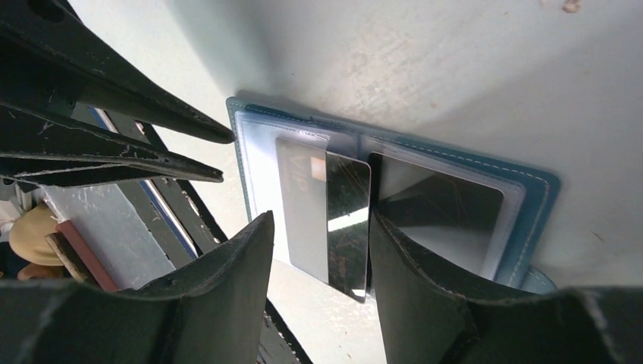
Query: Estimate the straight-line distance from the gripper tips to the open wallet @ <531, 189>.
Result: ~8.3 centimetres.
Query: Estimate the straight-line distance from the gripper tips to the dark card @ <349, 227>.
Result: ~1.7 centimetres.
